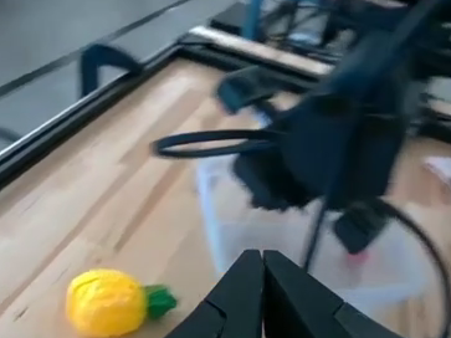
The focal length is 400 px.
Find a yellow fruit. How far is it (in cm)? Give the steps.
Position in the image: (107, 303)
Opposite edges: (65, 303), (177, 303)
Span in the image = 177 - 65 = 112 px
Physical span ≈ 8.1 cm
Distance from the camera = focal length * physical span / span in the image = 400 * 8.1 / 112 = 28.9 cm
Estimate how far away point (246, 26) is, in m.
1.722
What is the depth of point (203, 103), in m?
0.605
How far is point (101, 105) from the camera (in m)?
0.528
